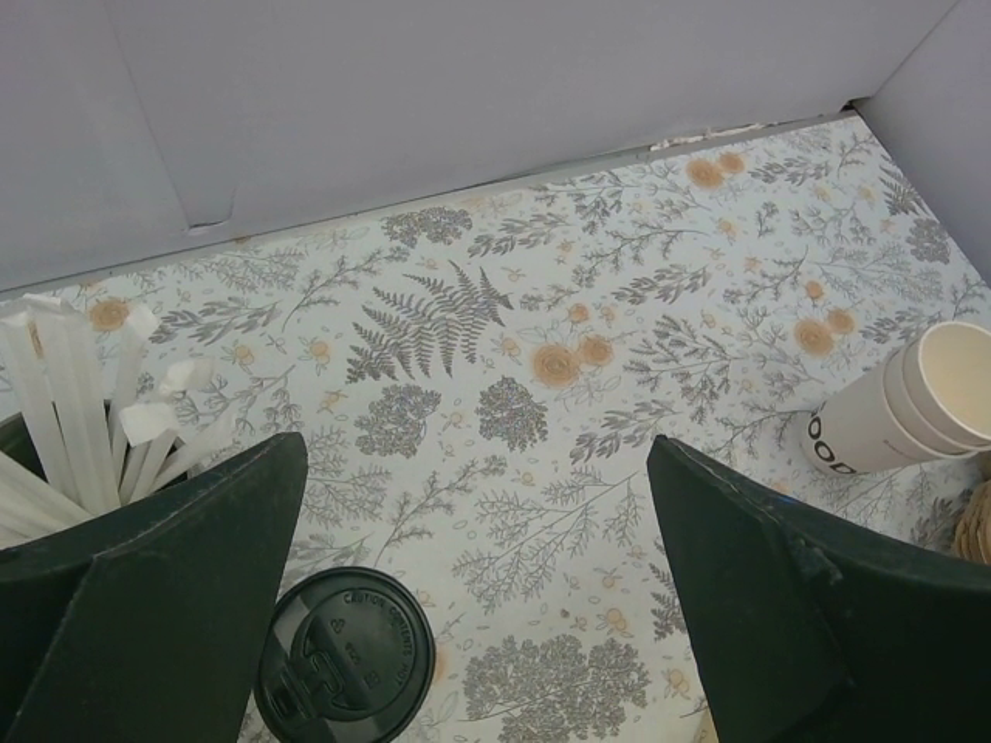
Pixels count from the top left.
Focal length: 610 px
With the white paper cup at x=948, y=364 as the goal, is the required motion of the lid to the left or to the right in the image? Answer: Right.
Which vertical direction in the frame gets the white paper cup over to the lid? Answer: Down.
